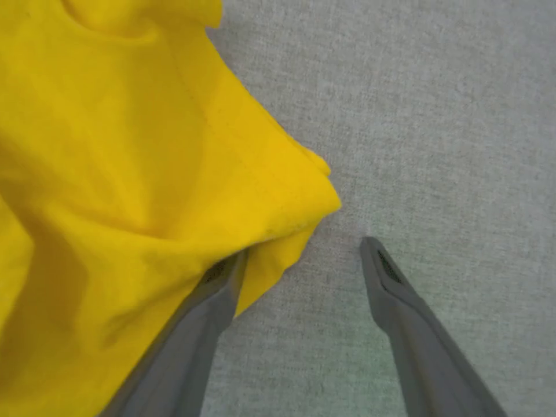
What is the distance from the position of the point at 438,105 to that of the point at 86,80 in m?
0.135

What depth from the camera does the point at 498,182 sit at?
0.123 m

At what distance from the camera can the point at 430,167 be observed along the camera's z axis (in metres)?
0.118

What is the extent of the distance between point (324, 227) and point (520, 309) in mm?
97

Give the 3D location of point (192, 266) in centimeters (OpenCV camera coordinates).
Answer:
(-2.5, 1.7, 8.8)

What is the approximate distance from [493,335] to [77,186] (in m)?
0.165

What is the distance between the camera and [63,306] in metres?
0.087

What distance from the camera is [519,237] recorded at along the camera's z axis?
0.120 metres

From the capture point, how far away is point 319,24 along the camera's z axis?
121mm

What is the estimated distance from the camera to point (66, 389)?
0.085 metres

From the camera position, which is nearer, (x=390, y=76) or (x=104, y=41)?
(x=104, y=41)

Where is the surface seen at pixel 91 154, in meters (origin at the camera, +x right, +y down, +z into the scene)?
(-0.056, -0.016, 0.090)

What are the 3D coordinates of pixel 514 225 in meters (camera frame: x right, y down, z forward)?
(0.109, 0.008, 0.121)

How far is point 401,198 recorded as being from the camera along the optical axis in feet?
0.376

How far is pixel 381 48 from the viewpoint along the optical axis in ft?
0.405

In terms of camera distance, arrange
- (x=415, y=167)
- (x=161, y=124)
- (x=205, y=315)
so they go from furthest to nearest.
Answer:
(x=415, y=167)
(x=161, y=124)
(x=205, y=315)

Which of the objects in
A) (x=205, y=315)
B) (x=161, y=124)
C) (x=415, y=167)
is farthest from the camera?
(x=415, y=167)

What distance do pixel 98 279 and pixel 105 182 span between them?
0.094 ft

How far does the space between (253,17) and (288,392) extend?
14.6cm

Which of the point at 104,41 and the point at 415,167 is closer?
the point at 104,41

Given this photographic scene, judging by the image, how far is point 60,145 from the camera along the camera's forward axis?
9.0cm

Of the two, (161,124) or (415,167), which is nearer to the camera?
(161,124)

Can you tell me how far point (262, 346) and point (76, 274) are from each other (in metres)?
0.063
